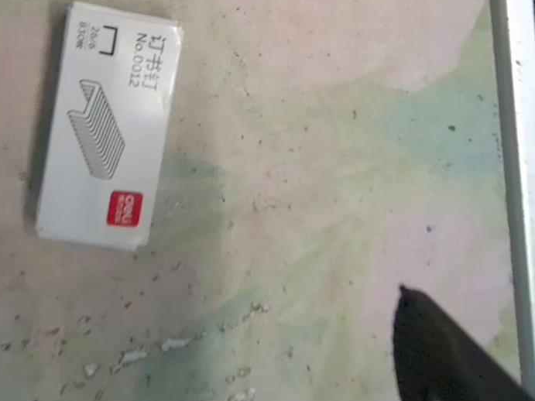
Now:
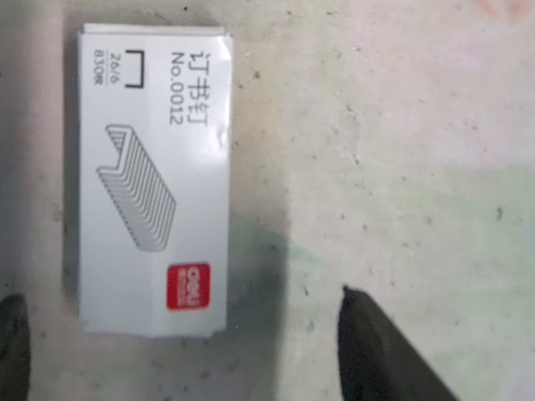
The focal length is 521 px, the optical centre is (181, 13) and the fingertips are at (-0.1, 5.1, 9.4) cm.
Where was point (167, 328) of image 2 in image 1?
[106, 239]
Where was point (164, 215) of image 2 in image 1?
[115, 152]
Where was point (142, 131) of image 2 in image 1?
[107, 87]
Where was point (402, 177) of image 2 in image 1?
[281, 100]
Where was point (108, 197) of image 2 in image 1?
[74, 135]
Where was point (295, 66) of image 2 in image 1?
[193, 29]
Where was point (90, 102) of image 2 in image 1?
[70, 62]
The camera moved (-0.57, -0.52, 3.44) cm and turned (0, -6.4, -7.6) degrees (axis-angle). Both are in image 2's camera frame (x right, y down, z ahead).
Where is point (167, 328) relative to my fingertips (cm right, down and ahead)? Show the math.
Match in image 1: (106, 239)
Lens distortion: small
With the camera's turn undone = (106, 239) rotated by (0, 6.4, 7.6) degrees = (136, 228)
Disparity in y = 228 - 328 = -100 px
Pixels from centre = 228 - 13 = 215 px
Depth = (focal length * move down - pixels from centre * move ahead) / disparity = (521 * (-0.52) - 215 * 3.44) / (-100) = (-270.92 - 739.6) / (-100) = -1010.52 / (-100) = 10.1 cm
Right of the camera ~ -0.3 cm
Down from the camera ~ 5.7 cm
From the fingertips = (right, down, depth) - fingertips = (-0.3, 5.7, 10.1) - (-0.1, 5.1, 9.4) = (-0.2, 0.6, 0.7) cm
If I closed now, would that point be between the fingertips? yes
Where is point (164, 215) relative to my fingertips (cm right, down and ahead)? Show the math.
Match in image 1: (115, 152)
Lens distortion: small
With the camera's turn undone = (115, 152) rotated by (0, 6.4, 7.6) degrees = (156, 145)
Disparity in y = 145 - 215 = -70 px
Pixels from centre = 145 - 13 = 132 px
Depth = (focal length * move down - pixels from centre * move ahead) / disparity = (521 * (-0.52) - 132 * 3.44) / (-70) = (-270.92 - 454.08) / (-70) = -725 / (-70) = 10.4 cm
Right of the camera ~ -0.3 cm
Down from the camera ~ 3.7 cm
From the fingertips = (right, down, depth) - fingertips = (-0.3, 3.7, 10.4) - (-0.1, 5.1, 9.4) = (-0.2, -1.4, 1.0) cm
If I closed now, would that point be between the fingertips? maybe
